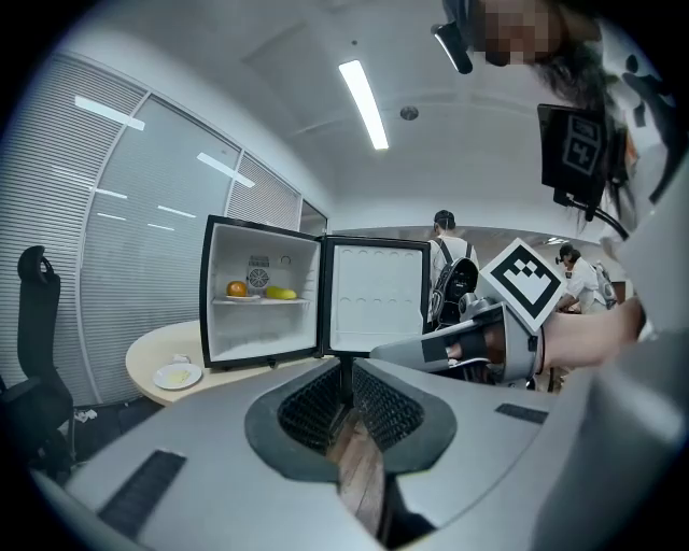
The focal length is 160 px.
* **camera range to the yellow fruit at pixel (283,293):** 24.6 in
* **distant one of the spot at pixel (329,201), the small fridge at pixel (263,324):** the spot at pixel (329,201)
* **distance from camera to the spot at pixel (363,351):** 20.8 in
